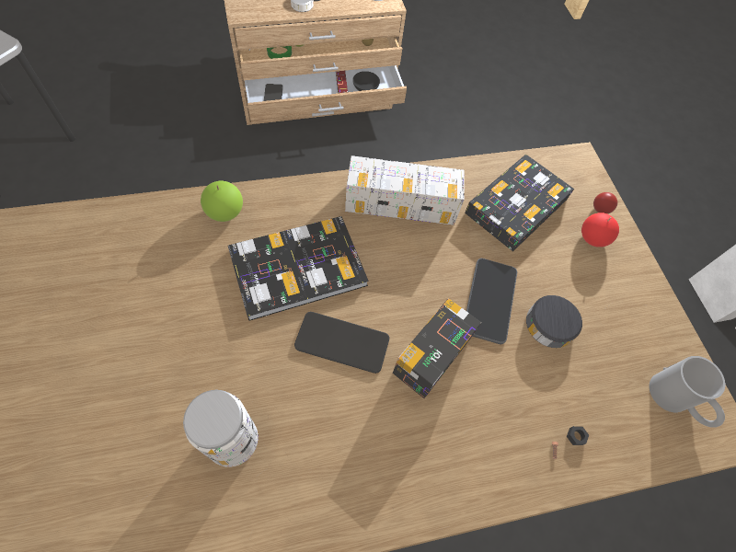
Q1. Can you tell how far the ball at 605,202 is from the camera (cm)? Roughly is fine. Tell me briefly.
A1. I'd say 94 cm.

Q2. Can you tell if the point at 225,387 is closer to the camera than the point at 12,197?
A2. yep

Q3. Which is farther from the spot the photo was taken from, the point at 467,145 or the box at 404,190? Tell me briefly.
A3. The point at 467,145 is more distant.

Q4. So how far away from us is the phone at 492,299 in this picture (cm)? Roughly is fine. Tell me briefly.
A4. The phone at 492,299 sits about 85 cm away.

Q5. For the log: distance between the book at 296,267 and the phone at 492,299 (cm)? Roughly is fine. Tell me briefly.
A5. I get 34 cm.

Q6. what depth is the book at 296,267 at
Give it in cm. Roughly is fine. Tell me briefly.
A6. Approximately 84 cm.

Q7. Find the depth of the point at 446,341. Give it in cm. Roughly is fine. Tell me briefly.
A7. 74 cm or so.

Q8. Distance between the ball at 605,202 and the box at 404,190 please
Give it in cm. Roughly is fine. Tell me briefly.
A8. The distance is about 40 cm.

